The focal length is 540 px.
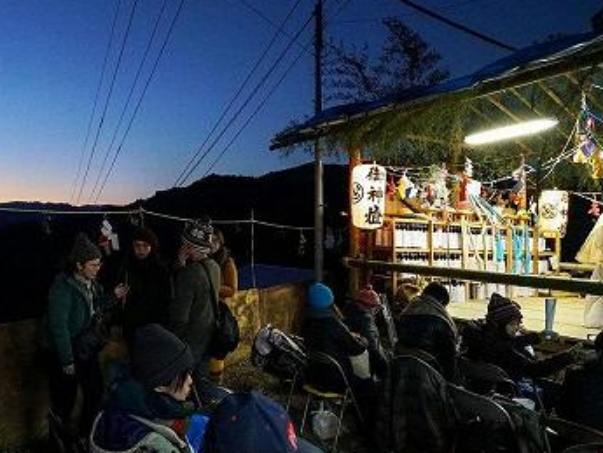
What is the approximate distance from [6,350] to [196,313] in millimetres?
2082

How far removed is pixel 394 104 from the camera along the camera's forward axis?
9182 mm

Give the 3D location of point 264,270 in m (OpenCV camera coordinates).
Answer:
(-1.07, 1.11, 14.13)

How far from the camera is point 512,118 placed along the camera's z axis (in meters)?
10.8

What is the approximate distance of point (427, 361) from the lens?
5.69 meters

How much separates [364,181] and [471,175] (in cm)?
281

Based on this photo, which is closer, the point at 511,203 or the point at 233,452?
the point at 233,452

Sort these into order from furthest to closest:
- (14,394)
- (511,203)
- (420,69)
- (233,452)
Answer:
(420,69)
(511,203)
(14,394)
(233,452)

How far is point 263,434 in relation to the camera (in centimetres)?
178

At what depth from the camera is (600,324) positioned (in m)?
10.3

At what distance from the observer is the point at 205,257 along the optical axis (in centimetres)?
604

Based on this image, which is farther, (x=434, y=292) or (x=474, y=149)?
(x=474, y=149)

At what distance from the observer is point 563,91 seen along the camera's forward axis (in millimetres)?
9735

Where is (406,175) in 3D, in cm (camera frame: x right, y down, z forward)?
(200, -107, 1178)

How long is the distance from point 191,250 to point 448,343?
2977 millimetres

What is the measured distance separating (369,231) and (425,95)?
3941 mm

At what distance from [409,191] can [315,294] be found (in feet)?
18.5

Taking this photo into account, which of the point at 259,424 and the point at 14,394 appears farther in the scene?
the point at 14,394

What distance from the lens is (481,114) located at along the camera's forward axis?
36.2 feet

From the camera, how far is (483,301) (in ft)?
43.0

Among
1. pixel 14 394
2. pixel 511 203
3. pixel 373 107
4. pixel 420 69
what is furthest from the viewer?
pixel 420 69

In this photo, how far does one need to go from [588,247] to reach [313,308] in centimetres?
629

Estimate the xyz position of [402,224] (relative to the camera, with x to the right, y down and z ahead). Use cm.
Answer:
(196, -7, 1206)
